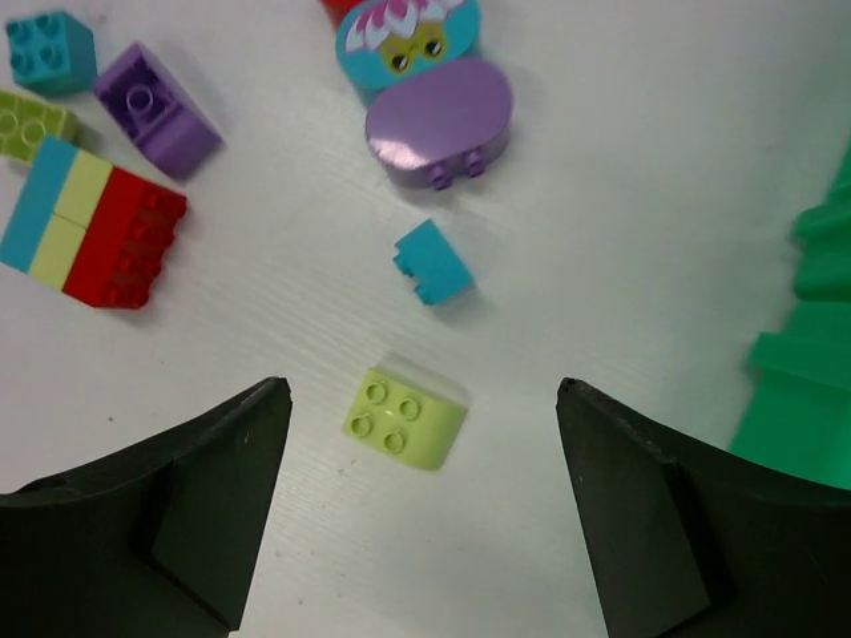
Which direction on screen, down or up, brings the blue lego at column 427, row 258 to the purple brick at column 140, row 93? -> Up.
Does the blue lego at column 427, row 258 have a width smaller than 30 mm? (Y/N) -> Y.
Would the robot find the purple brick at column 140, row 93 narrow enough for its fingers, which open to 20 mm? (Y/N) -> N.
